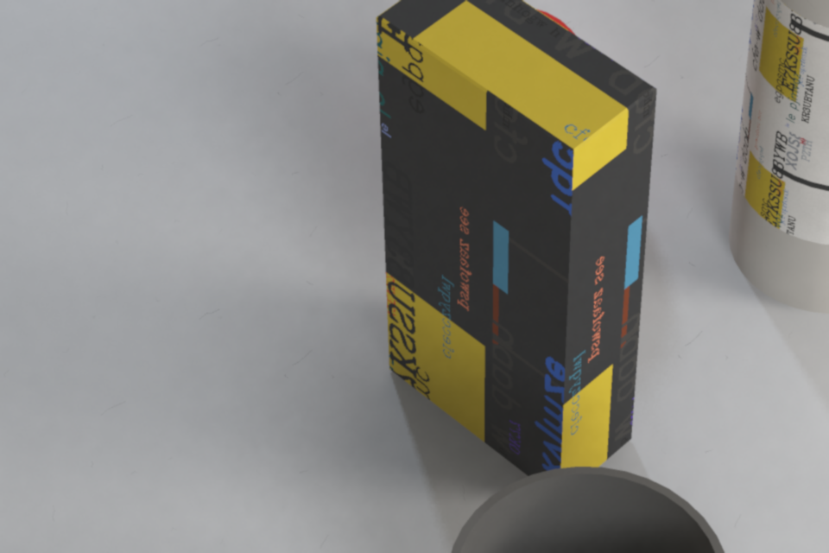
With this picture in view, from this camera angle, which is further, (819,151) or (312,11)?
(312,11)

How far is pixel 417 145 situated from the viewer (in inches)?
36.32

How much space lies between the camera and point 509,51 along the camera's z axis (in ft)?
2.894

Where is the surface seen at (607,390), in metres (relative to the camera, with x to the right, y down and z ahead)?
(0.069, 0.041, 0.972)

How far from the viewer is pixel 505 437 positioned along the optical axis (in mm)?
997

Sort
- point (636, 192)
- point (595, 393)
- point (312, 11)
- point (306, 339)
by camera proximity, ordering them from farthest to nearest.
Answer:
1. point (312, 11)
2. point (306, 339)
3. point (595, 393)
4. point (636, 192)

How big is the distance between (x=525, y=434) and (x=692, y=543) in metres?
0.108

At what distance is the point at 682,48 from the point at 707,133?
0.050m

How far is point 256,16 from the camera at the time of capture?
45.79 inches

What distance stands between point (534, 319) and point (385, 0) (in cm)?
27.7

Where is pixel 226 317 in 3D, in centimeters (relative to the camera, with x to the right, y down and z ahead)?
(-7.3, 1.6, 105.4)

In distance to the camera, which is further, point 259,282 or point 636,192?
point 259,282

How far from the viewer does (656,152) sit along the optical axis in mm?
1108

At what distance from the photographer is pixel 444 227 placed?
0.941 m

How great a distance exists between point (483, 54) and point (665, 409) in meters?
0.200

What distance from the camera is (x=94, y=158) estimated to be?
1111 mm

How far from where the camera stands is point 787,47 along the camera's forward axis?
959 millimetres

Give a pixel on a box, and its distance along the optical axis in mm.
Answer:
[514, 225], 906 mm
